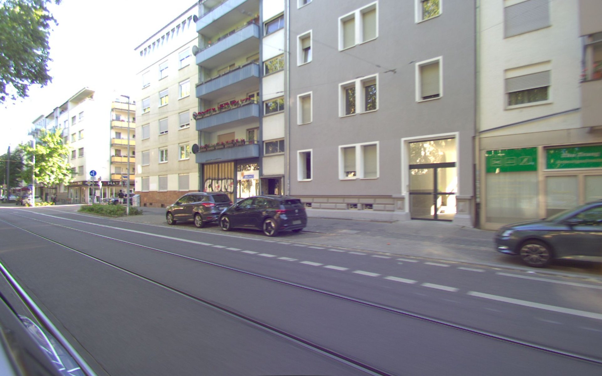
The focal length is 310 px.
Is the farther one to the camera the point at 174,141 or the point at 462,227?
the point at 174,141

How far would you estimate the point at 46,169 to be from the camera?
139ft

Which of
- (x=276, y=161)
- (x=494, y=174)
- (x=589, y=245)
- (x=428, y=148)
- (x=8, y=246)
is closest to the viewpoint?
(x=589, y=245)

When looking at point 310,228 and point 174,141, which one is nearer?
point 310,228

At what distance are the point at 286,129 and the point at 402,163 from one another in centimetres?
786

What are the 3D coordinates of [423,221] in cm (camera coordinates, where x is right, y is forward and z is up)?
(584, 1441, -156)

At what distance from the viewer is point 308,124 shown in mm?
18411

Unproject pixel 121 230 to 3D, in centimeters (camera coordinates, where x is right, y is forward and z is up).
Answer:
(-798, 1425, -194)

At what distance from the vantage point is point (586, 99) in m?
9.54

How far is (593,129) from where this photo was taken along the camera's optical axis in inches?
390

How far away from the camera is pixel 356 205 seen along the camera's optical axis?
16.4 metres

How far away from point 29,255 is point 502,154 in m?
15.8

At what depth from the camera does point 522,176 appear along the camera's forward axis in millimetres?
11884

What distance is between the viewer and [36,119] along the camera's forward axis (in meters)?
69.3

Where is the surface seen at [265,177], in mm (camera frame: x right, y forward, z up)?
(-2076, 21102, 606)

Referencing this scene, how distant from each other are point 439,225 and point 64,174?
49163 millimetres

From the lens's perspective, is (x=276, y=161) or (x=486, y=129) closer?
(x=486, y=129)

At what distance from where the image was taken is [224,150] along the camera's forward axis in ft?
76.5

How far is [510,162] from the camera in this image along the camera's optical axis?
39.5 ft

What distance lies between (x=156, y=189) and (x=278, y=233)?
24.3 metres

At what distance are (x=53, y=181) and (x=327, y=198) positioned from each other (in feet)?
145

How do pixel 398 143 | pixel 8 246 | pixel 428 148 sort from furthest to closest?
pixel 428 148
pixel 398 143
pixel 8 246

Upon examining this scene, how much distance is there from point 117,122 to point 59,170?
35.0 feet
